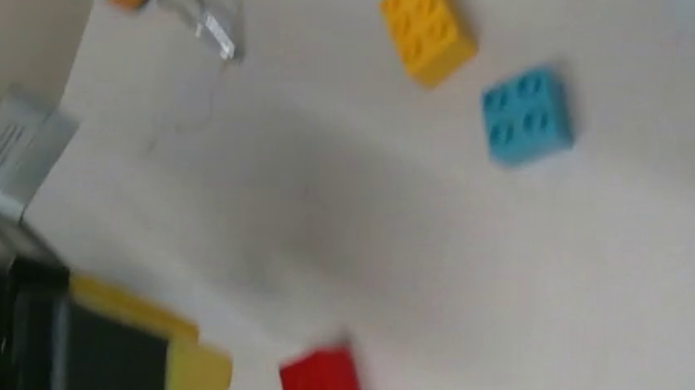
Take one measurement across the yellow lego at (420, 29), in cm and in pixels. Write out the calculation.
True span ≈ 3.3 cm
Edges: (396, 44), (454, 10)
Apparent span = sqrt((454 - 396)^2 + (44 - 10)^2) = 67 px
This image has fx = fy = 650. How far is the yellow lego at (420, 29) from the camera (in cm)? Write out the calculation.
Distance from the camera = focal length * true span / apparent span = 650 * 3.3 / 67 = 32.0 cm
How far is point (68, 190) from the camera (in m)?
0.524
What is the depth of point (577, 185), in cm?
27.6
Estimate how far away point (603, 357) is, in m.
0.262
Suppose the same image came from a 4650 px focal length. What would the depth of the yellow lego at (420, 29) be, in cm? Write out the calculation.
Distance from the camera = focal length * true span / apparent span = 4650 * 3.3 / 67 = 229.0 cm
